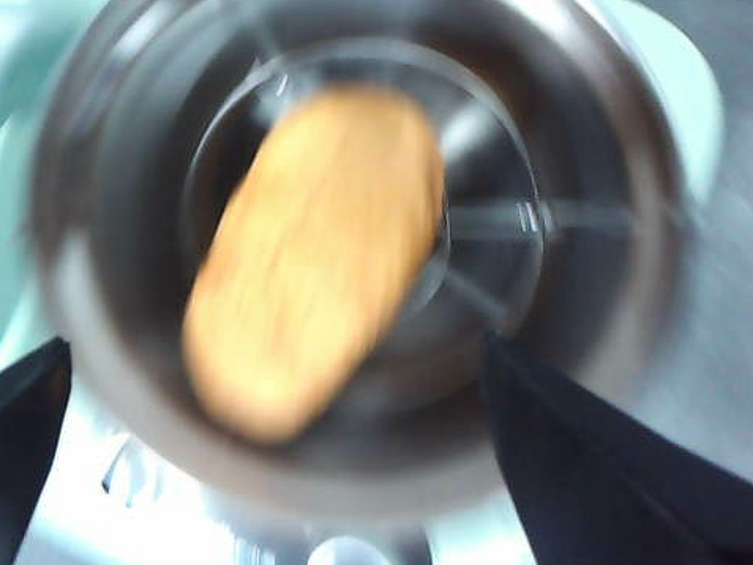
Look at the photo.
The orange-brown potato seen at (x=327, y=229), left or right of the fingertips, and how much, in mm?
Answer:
right by 12
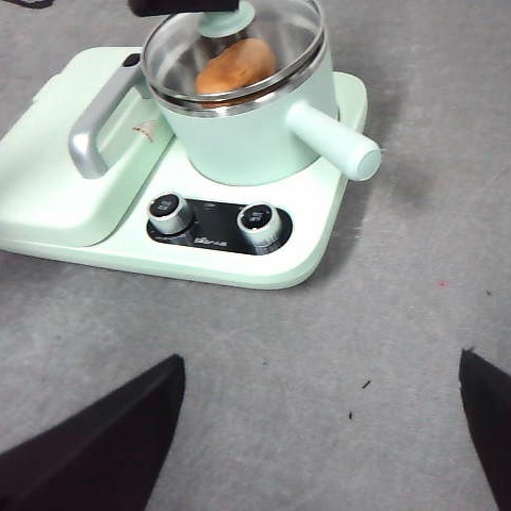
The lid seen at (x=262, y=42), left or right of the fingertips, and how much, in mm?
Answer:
left by 50
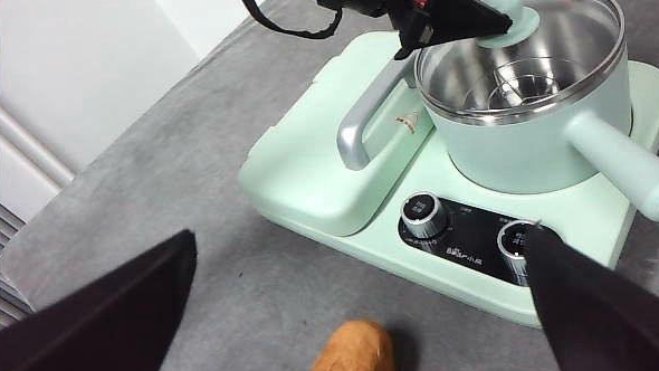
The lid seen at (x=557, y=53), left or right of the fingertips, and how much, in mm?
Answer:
right by 147
